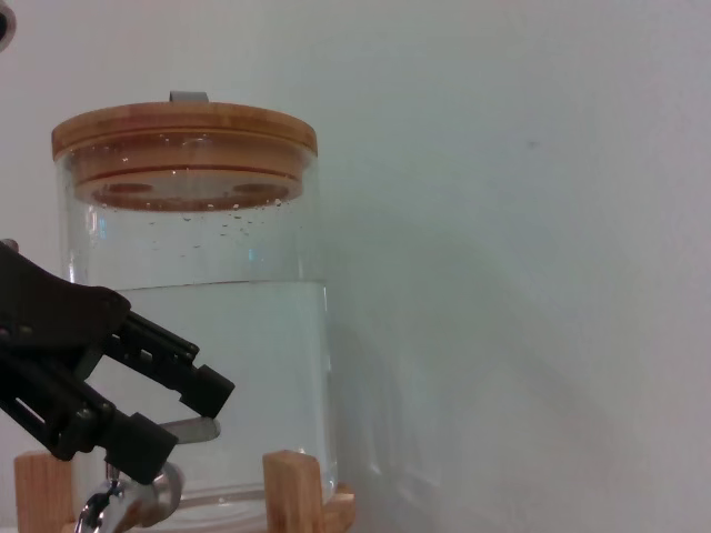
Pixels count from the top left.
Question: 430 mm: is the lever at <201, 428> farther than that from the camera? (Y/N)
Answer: N.

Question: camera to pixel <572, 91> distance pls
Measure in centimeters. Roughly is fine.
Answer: 41 cm.

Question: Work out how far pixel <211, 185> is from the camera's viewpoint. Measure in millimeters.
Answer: 351 mm.

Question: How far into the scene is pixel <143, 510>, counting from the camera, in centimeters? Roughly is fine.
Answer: 32 cm.

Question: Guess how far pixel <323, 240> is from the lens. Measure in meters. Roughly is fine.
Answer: 0.52 m.

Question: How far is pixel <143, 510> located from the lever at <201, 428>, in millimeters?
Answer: 54 mm.

